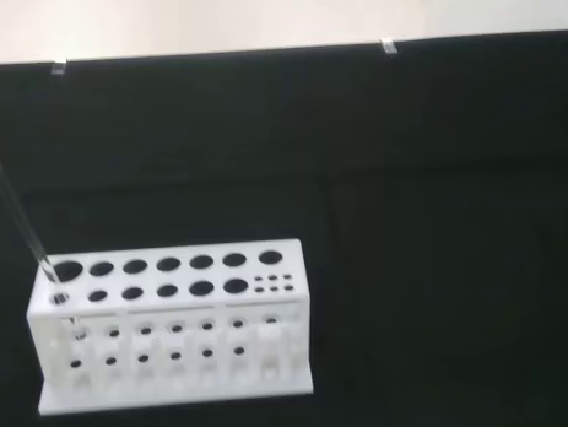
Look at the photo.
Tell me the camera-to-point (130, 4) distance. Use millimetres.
3109
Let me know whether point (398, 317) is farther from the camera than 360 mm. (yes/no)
yes
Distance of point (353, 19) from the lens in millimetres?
2995
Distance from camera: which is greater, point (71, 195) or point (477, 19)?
point (477, 19)
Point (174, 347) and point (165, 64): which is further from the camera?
point (165, 64)
